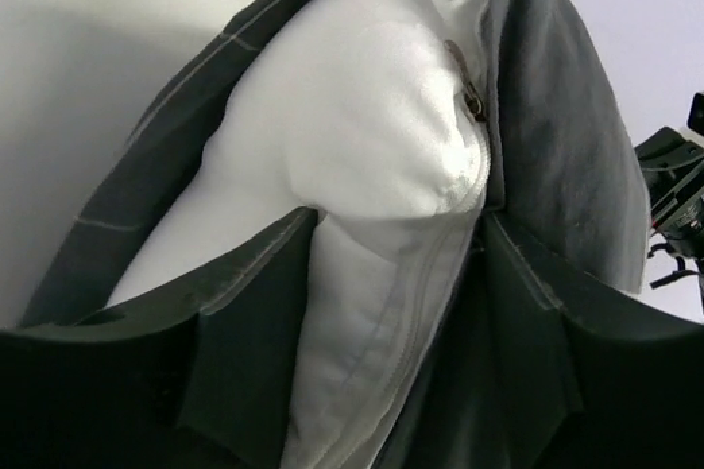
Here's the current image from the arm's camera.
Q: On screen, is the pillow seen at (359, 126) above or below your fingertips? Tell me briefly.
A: The pillow seen at (359, 126) appears above the fingertips in the camera image.
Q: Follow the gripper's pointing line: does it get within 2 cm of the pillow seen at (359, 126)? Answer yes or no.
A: no
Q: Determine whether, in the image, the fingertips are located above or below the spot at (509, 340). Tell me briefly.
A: The fingertips appear above the spot at (509, 340) in the image.
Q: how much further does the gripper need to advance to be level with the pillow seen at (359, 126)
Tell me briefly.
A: 0.8 cm or so.
